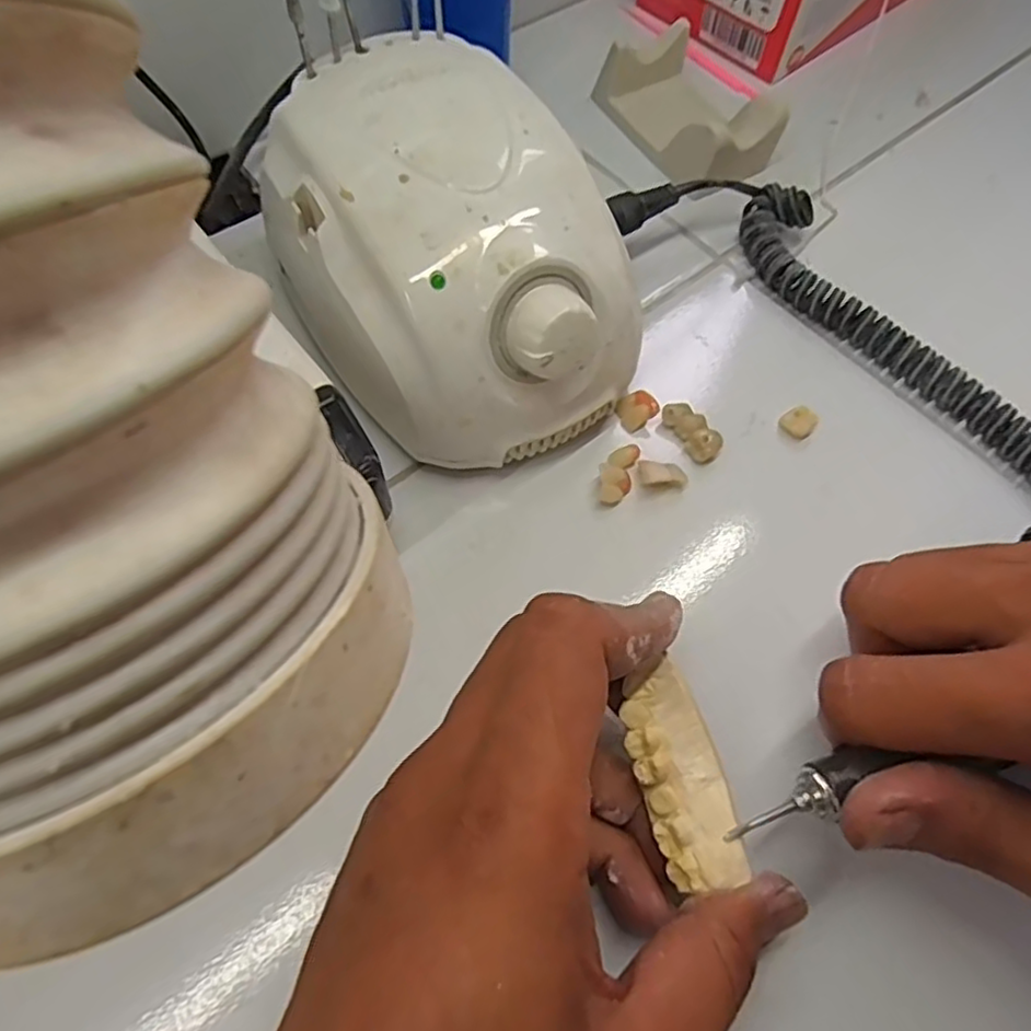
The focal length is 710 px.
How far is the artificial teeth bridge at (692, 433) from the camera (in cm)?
27.5
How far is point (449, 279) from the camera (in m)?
0.216
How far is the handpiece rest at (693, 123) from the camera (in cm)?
34.3
